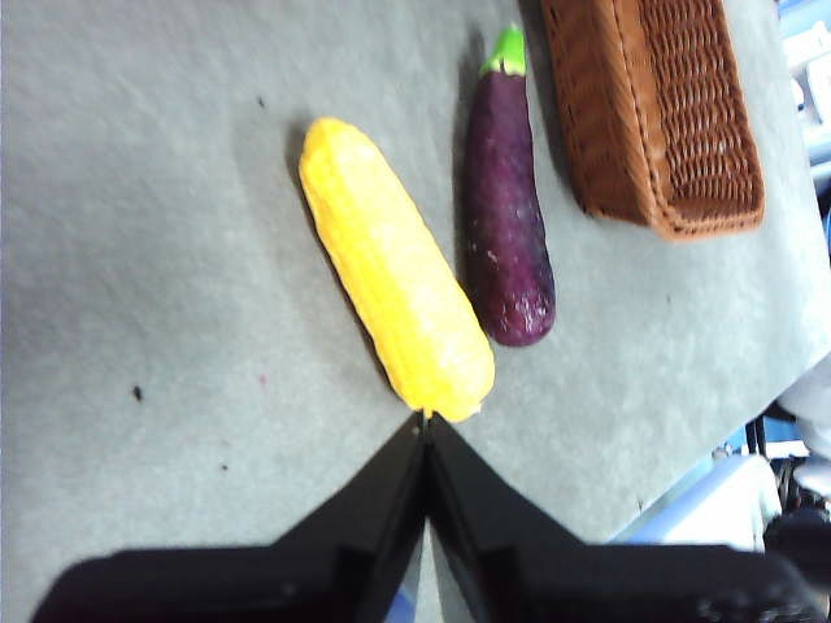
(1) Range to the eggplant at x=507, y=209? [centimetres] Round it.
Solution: 29
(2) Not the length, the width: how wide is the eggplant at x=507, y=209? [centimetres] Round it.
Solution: 4
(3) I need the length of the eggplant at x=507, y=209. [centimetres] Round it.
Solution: 15
